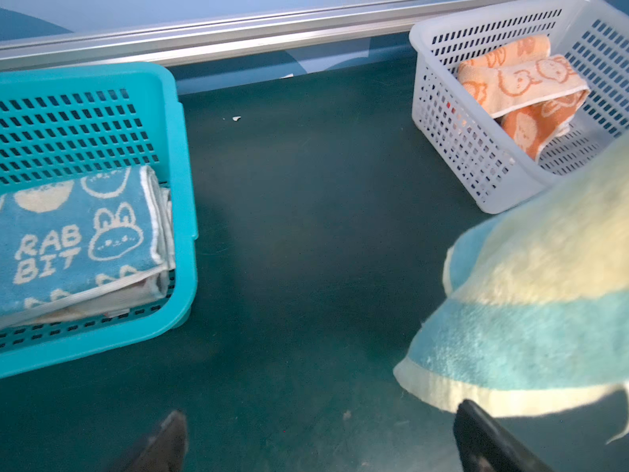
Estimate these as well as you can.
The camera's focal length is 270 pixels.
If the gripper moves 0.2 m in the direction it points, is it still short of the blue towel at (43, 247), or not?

No.

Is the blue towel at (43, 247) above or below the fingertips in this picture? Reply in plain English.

In the picture, the blue towel at (43, 247) is above the fingertips.

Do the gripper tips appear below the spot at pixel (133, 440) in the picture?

No.

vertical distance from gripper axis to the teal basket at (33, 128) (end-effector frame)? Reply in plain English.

You need 0.077 m up.

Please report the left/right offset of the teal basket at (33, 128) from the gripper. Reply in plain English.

0.282 m left.

